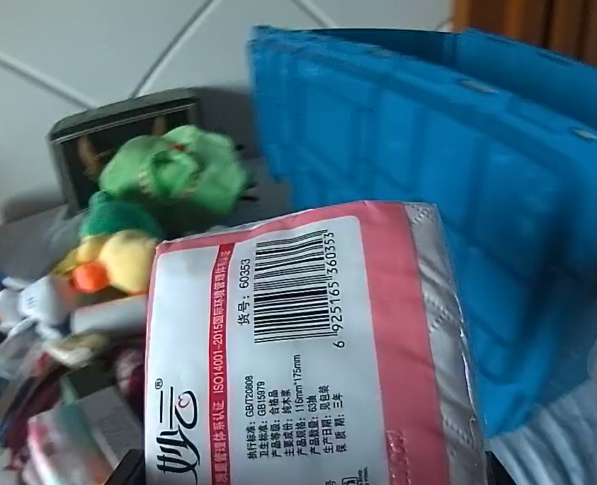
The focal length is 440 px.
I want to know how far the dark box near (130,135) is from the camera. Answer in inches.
28 in.
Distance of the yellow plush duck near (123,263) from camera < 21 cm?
No.
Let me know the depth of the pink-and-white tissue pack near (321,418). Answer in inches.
Depth: 3 in.
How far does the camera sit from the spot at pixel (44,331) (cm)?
Roughly 46 cm from the viewpoint.
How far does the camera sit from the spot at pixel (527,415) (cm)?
I'd say 35 cm.
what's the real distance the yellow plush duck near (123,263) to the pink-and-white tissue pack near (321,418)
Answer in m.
0.44 m
